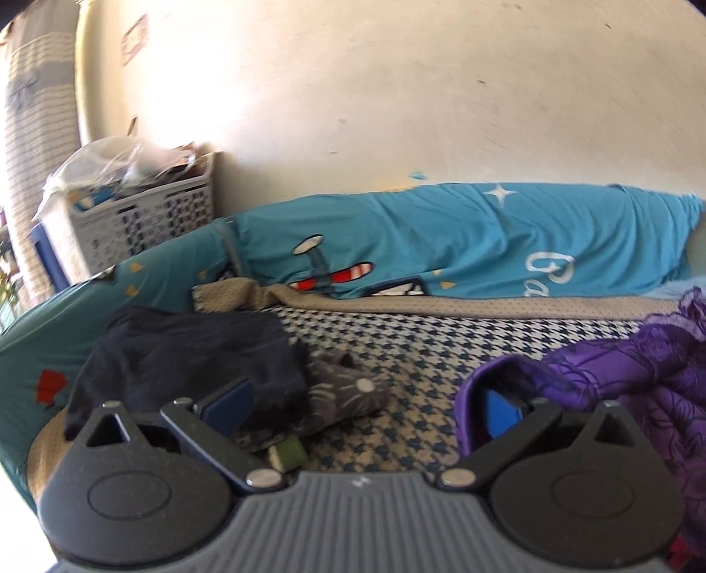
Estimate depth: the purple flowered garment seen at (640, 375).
18cm

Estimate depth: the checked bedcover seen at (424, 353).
39cm

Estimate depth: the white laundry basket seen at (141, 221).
52cm

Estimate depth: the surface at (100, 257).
45cm

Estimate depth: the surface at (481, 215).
44cm

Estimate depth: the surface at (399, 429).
29cm

